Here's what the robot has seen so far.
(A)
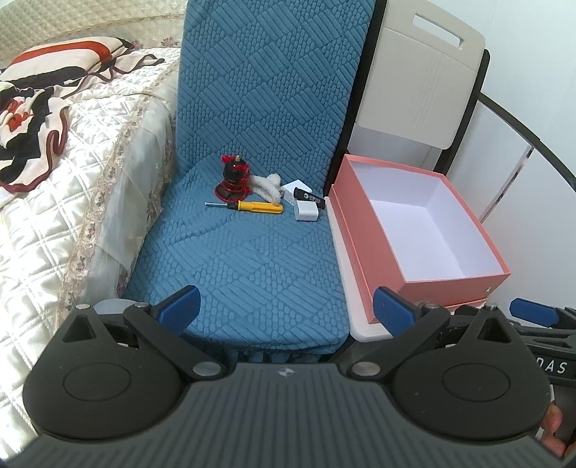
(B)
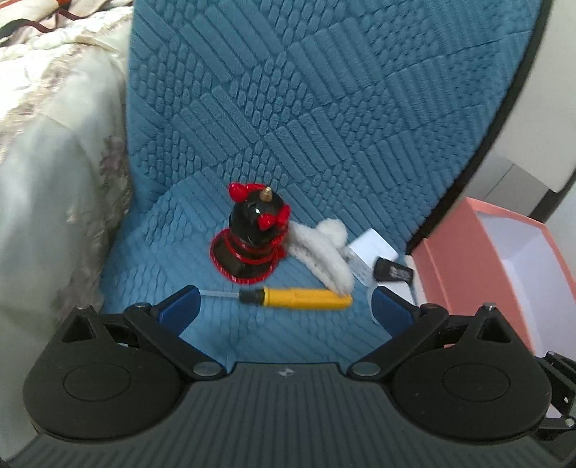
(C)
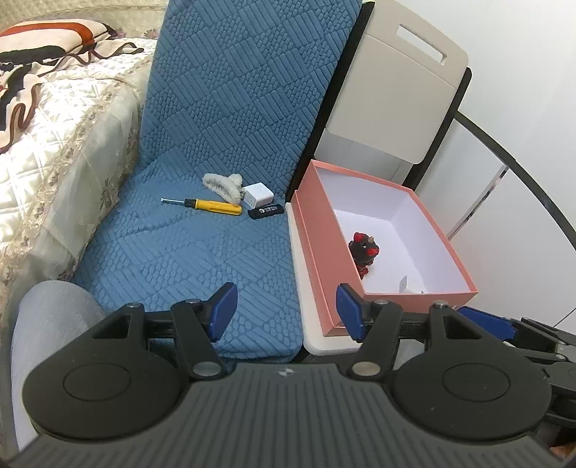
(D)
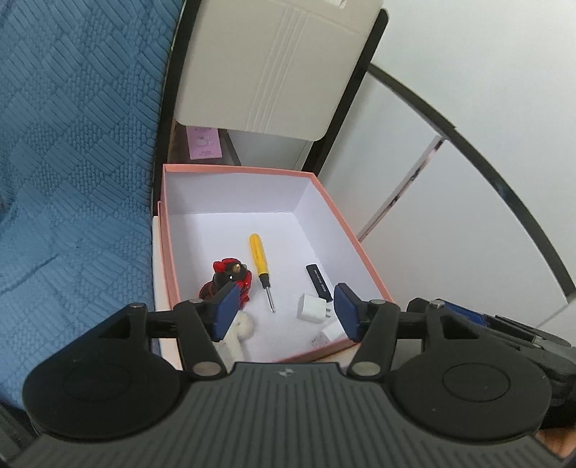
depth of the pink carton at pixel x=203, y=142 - 1134 mm.
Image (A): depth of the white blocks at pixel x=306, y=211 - 560 mm.
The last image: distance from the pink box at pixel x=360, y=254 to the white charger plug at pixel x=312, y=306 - 120 mm.
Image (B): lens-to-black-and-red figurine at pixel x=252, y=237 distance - 236 mm.
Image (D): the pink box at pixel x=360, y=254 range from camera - 445 mm.
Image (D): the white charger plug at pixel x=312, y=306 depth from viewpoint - 440 mm.
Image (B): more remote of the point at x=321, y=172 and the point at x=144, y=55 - The point at x=321, y=172.
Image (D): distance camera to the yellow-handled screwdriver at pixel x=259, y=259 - 481 mm.
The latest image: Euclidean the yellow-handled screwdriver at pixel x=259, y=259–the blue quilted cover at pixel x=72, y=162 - 392 mm.
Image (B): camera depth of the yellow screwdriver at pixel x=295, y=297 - 252 mm.
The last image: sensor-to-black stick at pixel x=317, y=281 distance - 506 mm.
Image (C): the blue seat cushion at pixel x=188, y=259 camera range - 422 mm.
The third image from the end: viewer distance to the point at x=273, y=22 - 163 mm.
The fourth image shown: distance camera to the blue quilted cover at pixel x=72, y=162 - 351 mm.
